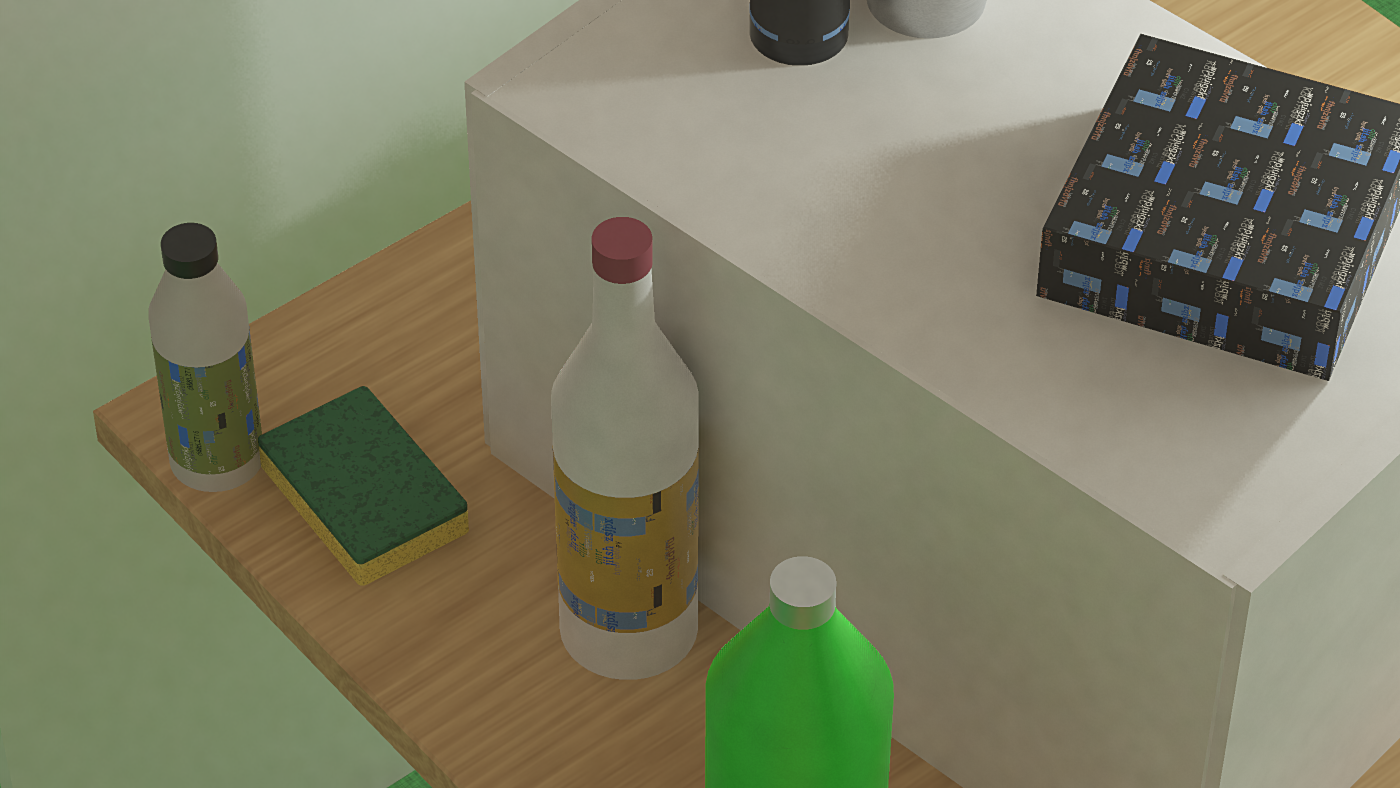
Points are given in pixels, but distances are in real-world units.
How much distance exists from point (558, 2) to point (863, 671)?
3.128 ft

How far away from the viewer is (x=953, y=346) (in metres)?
1.918

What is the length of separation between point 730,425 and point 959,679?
0.177 m

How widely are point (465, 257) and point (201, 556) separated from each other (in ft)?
1.647

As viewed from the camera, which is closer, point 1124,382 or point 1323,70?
point 1124,382

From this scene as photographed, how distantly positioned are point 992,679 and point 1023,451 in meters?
0.178

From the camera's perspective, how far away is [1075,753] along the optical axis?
1989 millimetres

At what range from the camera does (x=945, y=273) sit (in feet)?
6.403

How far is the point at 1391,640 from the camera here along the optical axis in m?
2.010

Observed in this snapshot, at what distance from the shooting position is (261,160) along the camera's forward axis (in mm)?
2555

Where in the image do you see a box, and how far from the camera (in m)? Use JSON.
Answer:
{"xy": [1227, 207], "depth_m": 1.915}

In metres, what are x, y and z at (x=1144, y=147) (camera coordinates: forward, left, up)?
(1.943, -0.220, 0.122)

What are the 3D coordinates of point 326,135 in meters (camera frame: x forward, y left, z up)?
(2.583, 0.245, 0.170)

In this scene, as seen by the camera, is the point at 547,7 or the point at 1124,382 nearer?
the point at 1124,382

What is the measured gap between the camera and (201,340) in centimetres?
213.6

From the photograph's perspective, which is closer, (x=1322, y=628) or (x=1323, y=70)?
(x=1322, y=628)

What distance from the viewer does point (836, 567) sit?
2050 millimetres

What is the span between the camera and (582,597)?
209.6 centimetres

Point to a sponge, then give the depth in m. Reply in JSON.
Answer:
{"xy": [363, 485], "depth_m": 2.196}
